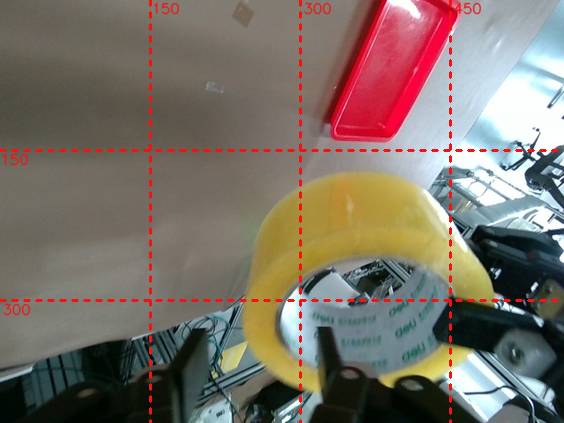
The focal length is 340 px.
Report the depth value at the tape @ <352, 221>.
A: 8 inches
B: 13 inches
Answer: A
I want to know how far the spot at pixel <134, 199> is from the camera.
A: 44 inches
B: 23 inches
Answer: B
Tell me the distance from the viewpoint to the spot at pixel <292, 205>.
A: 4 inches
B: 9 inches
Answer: B
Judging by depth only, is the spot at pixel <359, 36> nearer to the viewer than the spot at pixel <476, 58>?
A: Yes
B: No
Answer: A
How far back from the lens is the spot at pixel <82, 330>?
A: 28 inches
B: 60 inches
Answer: A
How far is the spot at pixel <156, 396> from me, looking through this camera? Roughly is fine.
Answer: 4 inches
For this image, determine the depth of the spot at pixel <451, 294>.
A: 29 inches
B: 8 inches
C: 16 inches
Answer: B
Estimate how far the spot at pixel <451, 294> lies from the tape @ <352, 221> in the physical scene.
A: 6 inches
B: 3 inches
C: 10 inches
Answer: B
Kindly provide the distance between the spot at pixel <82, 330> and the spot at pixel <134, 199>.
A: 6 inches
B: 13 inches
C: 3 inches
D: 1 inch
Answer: B
